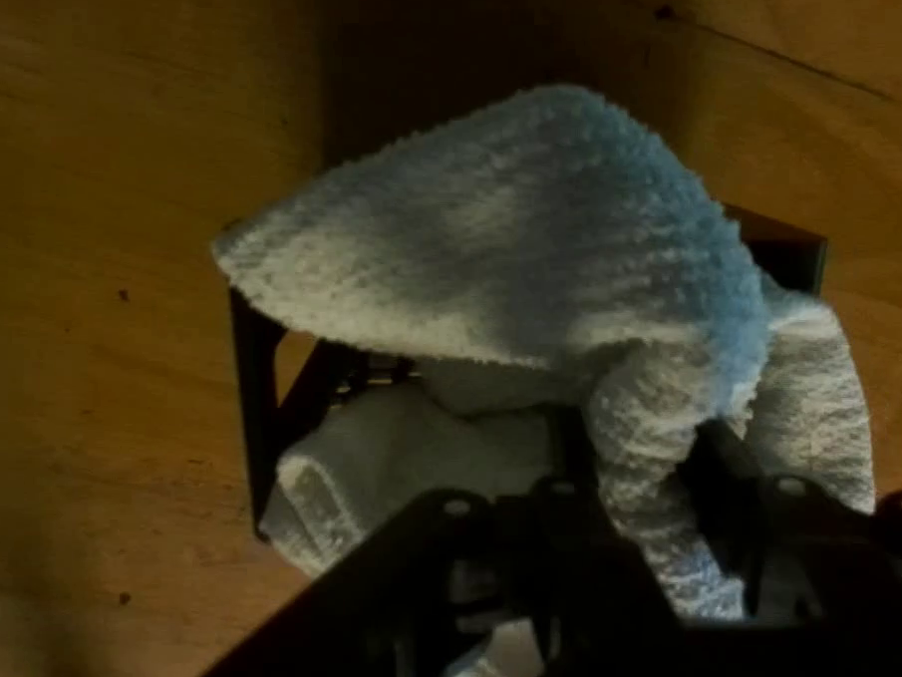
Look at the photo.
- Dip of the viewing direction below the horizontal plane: 72°
